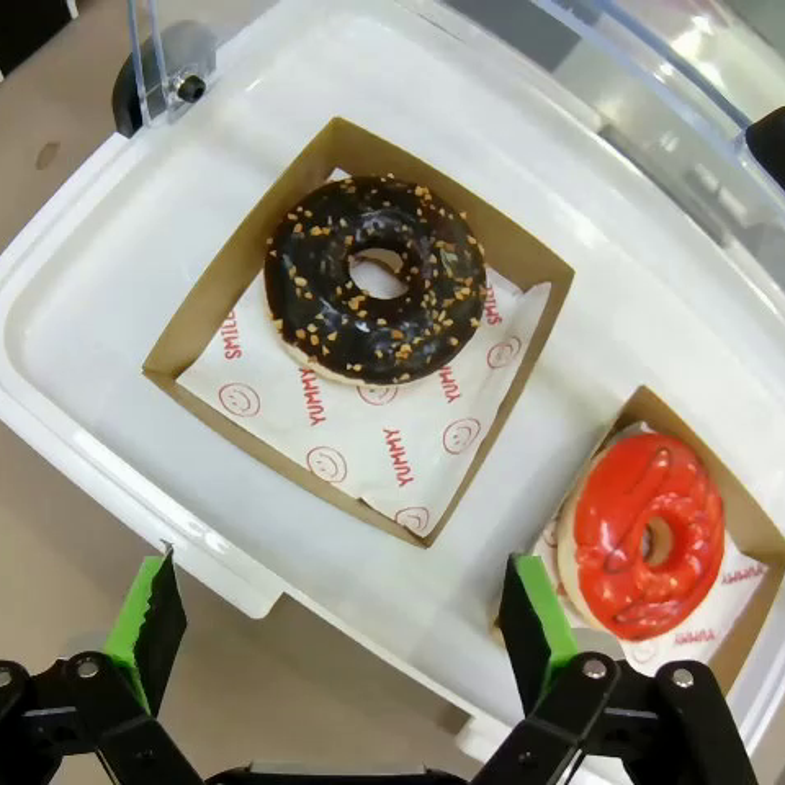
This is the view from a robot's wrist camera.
Assuming the chocolate donut near 355,336 stays put, should the red-glazed donut near 643,522 be carried down or up in the picture to reach it? up
Horizontally in the image, is the red-glazed donut near 643,522 on the left or the right of the chocolate donut near 355,336? right
Does the chocolate donut near 355,336 measure less than 20 cm in width? True or false? true
